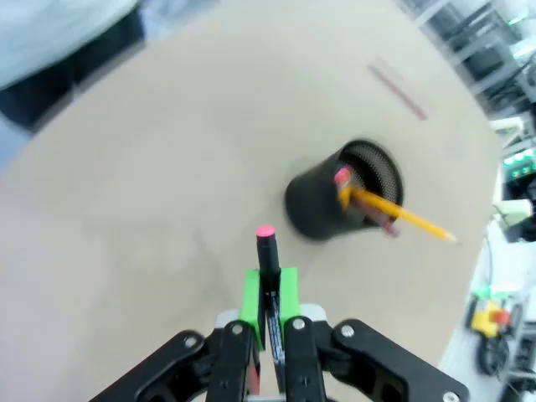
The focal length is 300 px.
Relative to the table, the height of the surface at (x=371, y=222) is 9 cm.
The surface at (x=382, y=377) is 22 cm above the table.
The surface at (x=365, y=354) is 22 cm above the table.
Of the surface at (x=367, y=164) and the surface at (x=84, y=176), the surface at (x=84, y=176) is lower.
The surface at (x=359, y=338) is 21 cm above the table.
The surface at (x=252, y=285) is 16 cm above the table.
